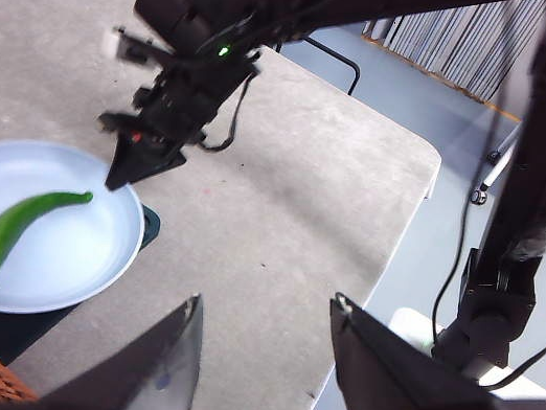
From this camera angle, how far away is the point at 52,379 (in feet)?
1.331

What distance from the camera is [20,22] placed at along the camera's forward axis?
784 mm

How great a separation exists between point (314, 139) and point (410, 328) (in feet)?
1.237

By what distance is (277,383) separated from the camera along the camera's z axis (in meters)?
0.472

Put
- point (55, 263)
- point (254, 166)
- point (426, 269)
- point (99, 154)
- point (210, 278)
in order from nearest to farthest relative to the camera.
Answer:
point (55, 263)
point (210, 278)
point (99, 154)
point (254, 166)
point (426, 269)

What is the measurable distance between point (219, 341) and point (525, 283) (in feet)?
0.994

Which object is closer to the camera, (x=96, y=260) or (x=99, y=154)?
(x=96, y=260)

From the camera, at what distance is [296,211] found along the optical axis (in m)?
0.674

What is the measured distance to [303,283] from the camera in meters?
0.580

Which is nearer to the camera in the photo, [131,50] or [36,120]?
[131,50]

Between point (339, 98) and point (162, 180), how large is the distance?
0.479 m

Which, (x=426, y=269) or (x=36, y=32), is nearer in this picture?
(x=36, y=32)

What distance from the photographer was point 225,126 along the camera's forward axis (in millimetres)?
770

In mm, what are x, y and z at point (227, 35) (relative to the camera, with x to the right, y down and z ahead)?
(-38, -144, 405)

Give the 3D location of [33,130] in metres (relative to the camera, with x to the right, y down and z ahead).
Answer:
(-0.309, -0.097, 0.616)

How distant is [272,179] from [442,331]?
0.312m

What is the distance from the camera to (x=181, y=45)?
0.404m

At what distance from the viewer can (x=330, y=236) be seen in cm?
65.9

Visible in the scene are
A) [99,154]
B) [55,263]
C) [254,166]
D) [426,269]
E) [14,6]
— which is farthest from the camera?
[426,269]

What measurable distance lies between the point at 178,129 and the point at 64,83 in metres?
0.359

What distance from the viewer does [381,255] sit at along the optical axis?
26.10 inches

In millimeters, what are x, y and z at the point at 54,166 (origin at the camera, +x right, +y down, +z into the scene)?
(-254, -45, 555)

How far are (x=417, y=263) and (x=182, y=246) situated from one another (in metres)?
1.516
